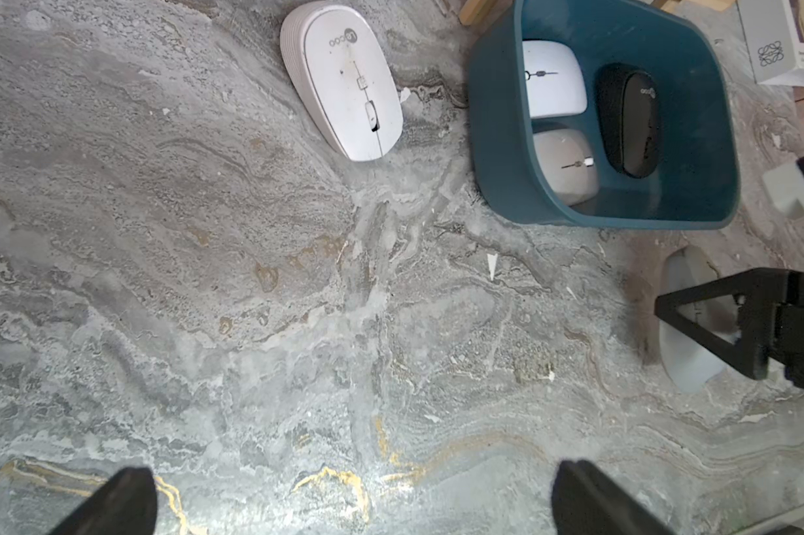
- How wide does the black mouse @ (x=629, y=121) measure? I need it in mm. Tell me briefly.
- The estimated width of the black mouse @ (x=629, y=121) is 54 mm.
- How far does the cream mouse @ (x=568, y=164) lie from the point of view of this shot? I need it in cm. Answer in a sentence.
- The distance from the camera to the cream mouse @ (x=568, y=164) is 32.8 cm.
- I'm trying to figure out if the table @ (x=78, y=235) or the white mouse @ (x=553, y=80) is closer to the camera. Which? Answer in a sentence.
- Comparing the table @ (x=78, y=235) and the white mouse @ (x=553, y=80), the smaller distance from the camera belongs to the table.
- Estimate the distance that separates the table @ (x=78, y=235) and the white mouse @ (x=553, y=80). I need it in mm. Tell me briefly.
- The table @ (x=78, y=235) and the white mouse @ (x=553, y=80) are 325 mm apart.
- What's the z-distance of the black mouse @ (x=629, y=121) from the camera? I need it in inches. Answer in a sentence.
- The distance between the lens and the black mouse @ (x=629, y=121) is 14.6 in.
